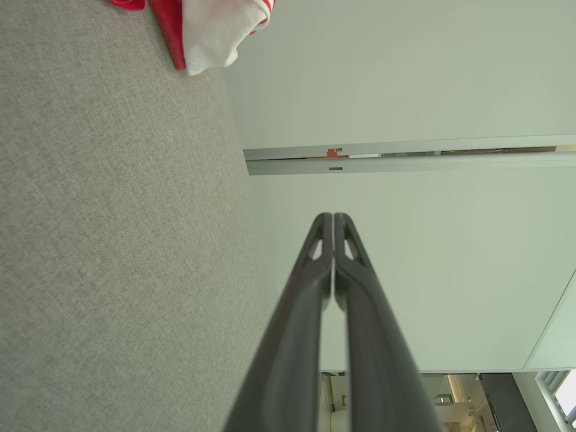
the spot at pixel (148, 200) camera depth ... 0.223 m
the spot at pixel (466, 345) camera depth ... 1.062 m
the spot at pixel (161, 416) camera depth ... 0.237 m
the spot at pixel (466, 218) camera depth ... 0.757 m
